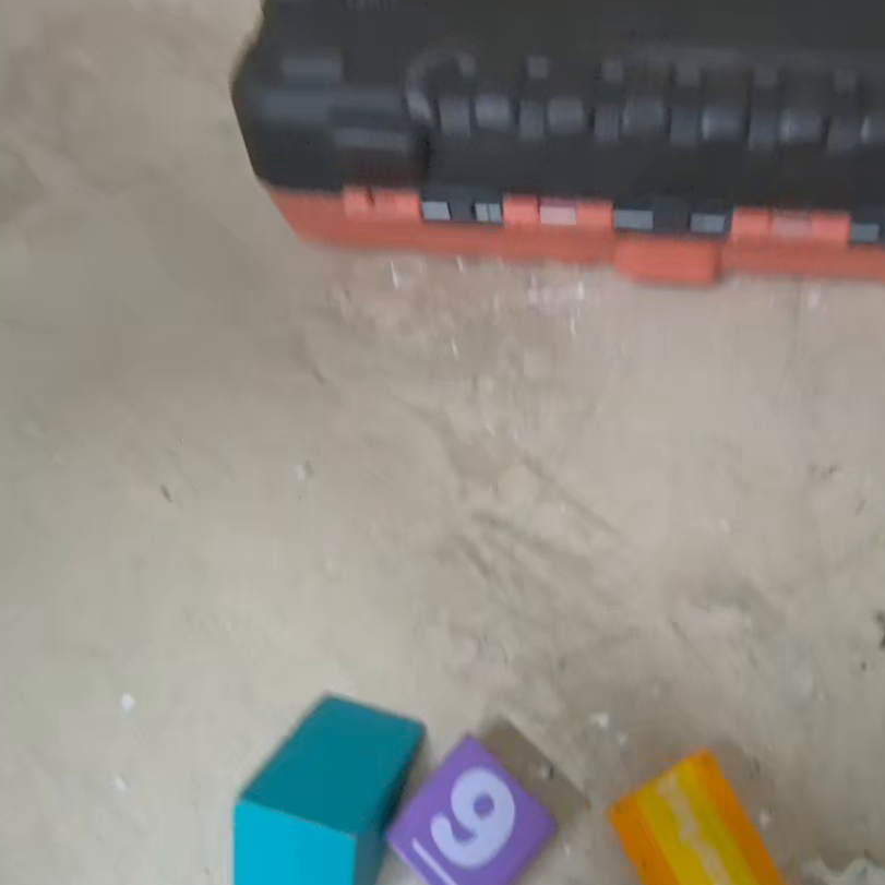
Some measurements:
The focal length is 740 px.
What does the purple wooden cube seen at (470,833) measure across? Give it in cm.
3 cm

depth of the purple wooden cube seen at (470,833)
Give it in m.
0.17 m

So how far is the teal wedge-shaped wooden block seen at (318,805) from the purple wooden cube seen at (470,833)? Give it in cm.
3 cm

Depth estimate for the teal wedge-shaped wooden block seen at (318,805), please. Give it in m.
0.17 m

